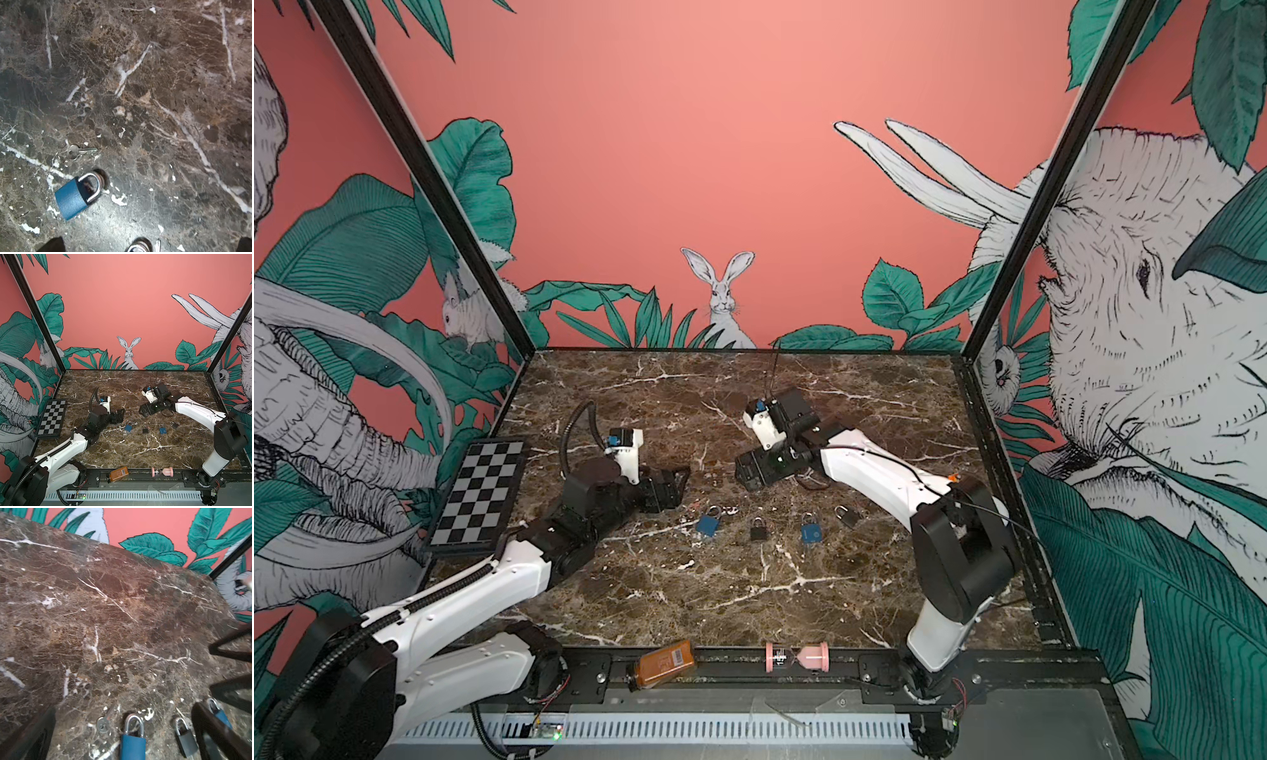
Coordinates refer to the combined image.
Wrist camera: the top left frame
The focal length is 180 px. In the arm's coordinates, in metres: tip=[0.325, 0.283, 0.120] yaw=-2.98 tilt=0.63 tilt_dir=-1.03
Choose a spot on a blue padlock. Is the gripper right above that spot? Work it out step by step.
Blue padlock: pixel (76, 195)
Going straight down, the gripper lands at: (172, 206)
Offset right in the image ≈ -0.111 m
Offset up in the image ≈ 0.010 m
Image right, in the arm's axes = (cos(yaw), sin(yaw)) = (cos(-2.98), sin(-2.98)) = (-0.987, -0.161)
Image up, in the arm's axes = (-sin(yaw), cos(yaw)) = (0.161, -0.987)
Move = offset right * image right + offset up * image up = -0.111 * (-0.987, -0.161) + 0.010 * (0.161, -0.987) = (0.111, 0.008) m
Goal = tip + move = (0.325, 0.283) + (0.111, 0.008) = (0.436, 0.291) m
Length of the move = sqrt(0.111^2 + 0.008^2) = 0.111 m
Lined up (within 0.02 m)? 0.111 >= 0.02, so no
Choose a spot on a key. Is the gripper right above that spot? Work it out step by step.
Key: pixel (80, 151)
Going straight down, the gripper lands at: (172, 206)
Offset right in the image ≈ -0.116 m
Offset up in the image ≈ 0.060 m
Image right, in the arm's axes = (cos(yaw), sin(yaw)) = (cos(-2.98), sin(-2.98)) = (-0.987, -0.161)
Image up, in the arm's axes = (-sin(yaw), cos(yaw)) = (0.161, -0.987)
Move = offset right * image right + offset up * image up = -0.116 * (-0.987, -0.161) + 0.060 * (0.161, -0.987) = (0.124, -0.041) m
Goal = tip + move = (0.325, 0.283) + (0.124, -0.041) = (0.449, 0.242) m
Length of the move = sqrt(0.124^2 + (-0.041)^2) = 0.131 m
Lined up (within 0.02 m)? 0.131 >= 0.02, so no
